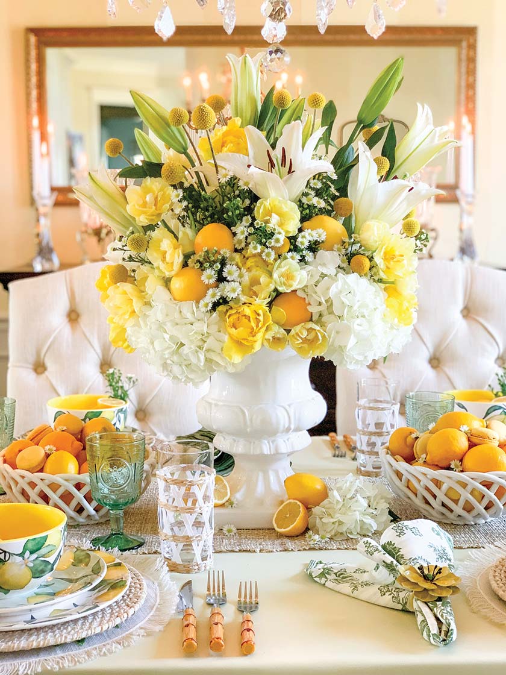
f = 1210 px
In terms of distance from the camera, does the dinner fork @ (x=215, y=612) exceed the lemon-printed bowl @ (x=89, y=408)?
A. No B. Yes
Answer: A. No
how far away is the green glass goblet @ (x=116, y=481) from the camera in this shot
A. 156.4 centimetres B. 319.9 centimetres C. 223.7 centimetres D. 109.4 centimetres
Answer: A. 156.4 centimetres
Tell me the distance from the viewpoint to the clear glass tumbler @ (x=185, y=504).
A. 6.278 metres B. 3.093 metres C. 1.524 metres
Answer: C. 1.524 metres
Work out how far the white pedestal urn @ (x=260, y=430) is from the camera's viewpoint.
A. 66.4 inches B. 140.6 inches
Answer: A. 66.4 inches
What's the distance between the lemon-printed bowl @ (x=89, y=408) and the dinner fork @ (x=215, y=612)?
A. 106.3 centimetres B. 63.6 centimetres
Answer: B. 63.6 centimetres
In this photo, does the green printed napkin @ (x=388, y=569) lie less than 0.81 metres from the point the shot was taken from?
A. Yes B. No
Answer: B. No
